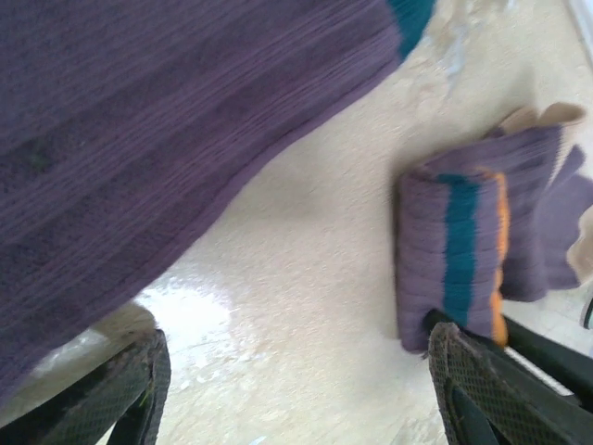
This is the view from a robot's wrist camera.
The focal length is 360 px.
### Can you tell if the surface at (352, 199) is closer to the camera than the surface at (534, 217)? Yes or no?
Yes.

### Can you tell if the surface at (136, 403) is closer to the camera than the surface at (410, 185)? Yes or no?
Yes.

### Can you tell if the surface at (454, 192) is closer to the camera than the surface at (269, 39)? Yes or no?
No.

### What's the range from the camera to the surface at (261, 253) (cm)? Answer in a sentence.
I'd estimate 11.1cm.

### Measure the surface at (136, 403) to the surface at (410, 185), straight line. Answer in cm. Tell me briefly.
approx 10.8cm

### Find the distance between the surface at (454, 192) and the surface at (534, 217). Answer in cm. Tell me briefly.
Looks like 9.3cm.

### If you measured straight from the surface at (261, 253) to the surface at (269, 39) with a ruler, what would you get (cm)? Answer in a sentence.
They're about 5.9cm apart.

